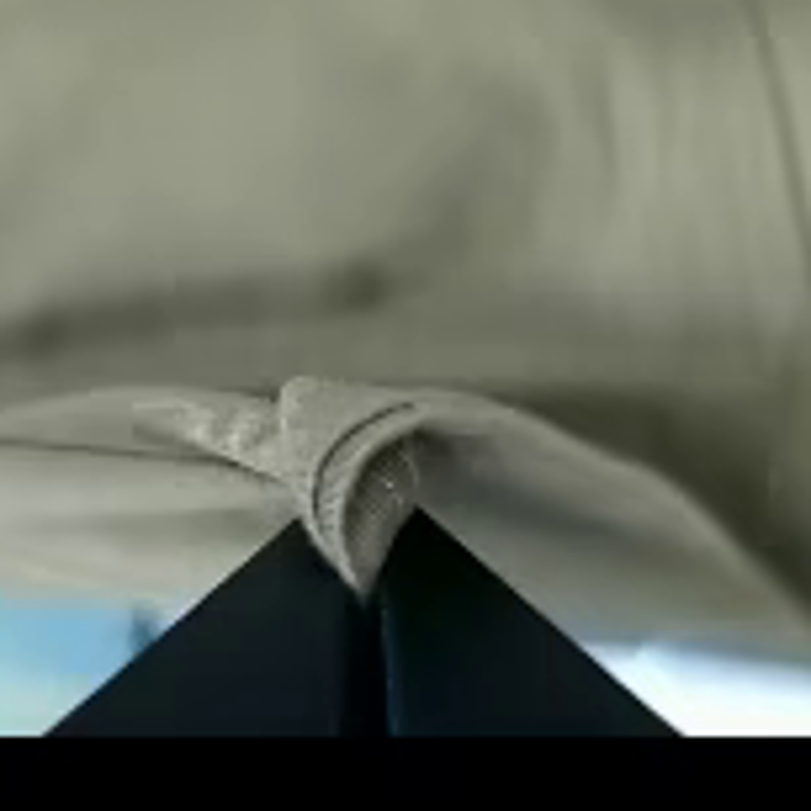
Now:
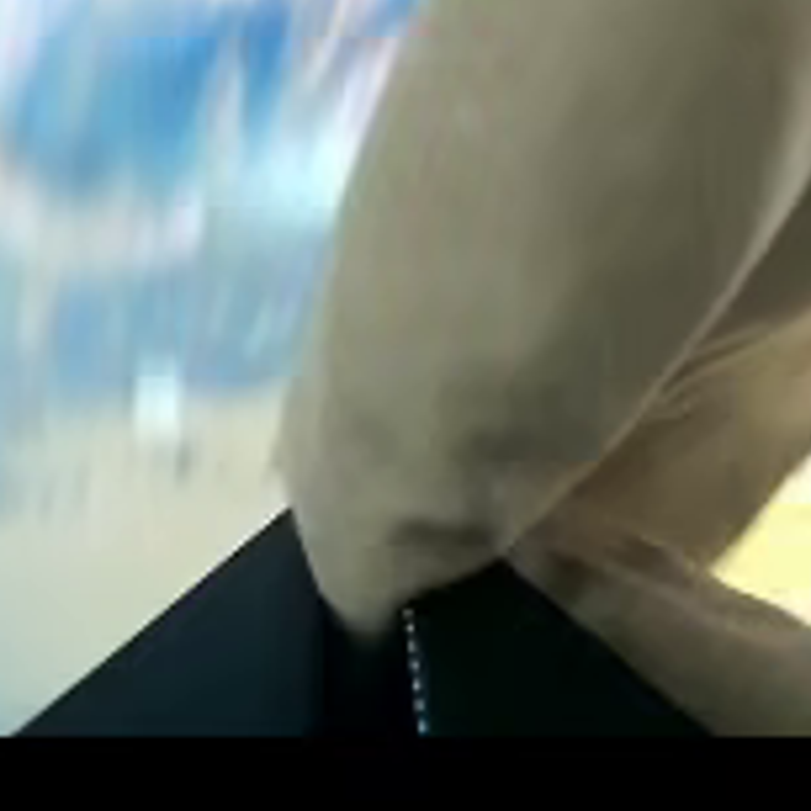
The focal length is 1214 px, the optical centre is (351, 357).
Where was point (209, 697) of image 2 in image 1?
on the gripper
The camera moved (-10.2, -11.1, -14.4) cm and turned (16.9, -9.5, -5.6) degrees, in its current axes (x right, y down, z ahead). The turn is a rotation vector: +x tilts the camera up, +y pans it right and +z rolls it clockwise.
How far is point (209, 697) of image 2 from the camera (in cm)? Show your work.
Same point in image 1: it moves with the camera, so can't triangulate
Estimated depth: about 12.7 cm
